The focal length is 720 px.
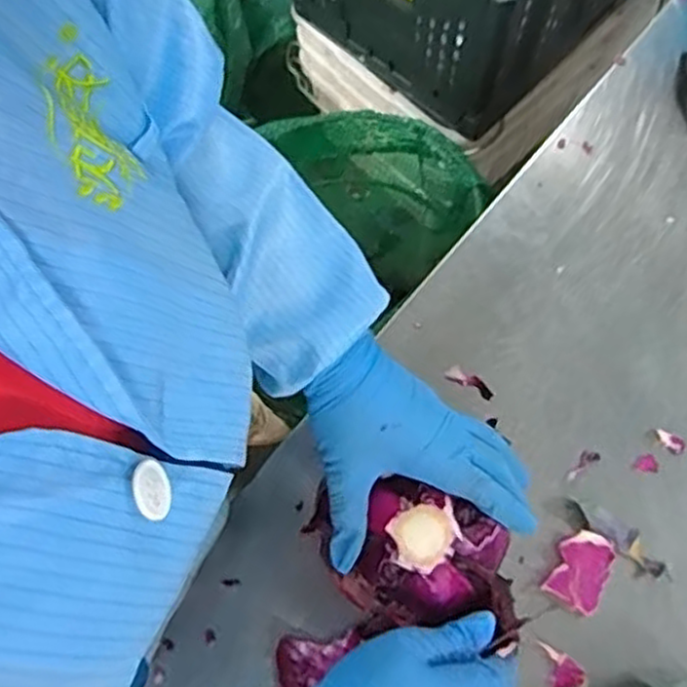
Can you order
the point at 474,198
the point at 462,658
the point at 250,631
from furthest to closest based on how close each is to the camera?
the point at 474,198
the point at 250,631
the point at 462,658

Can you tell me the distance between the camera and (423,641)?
451 mm

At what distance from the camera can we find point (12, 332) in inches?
8.12

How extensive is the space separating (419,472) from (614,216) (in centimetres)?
36.4

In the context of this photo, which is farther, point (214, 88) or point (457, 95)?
point (457, 95)

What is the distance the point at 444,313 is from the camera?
0.659 meters

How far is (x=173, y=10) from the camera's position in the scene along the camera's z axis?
385mm

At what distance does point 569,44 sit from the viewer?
1101mm

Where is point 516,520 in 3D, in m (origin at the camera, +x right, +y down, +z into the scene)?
(0.112, 0.112, 0.500)

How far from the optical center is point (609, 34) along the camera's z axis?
4.165 ft

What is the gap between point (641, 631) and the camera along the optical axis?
23.06 inches

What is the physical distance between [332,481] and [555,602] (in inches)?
9.14

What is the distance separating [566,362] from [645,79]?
0.331 m

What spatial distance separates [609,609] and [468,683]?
7.59 inches

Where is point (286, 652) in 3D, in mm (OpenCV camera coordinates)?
(-43, 222, 567)

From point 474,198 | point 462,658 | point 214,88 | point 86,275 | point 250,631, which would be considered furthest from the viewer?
point 474,198

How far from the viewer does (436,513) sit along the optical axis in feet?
1.573

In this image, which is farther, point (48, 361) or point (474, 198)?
point (474, 198)

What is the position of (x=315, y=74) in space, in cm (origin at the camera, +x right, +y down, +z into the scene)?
(-5.5, -52.7, 135.1)

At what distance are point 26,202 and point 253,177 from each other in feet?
0.728

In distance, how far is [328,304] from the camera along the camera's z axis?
43.9 centimetres

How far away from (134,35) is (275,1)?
3.869ft

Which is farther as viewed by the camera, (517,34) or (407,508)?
(517,34)
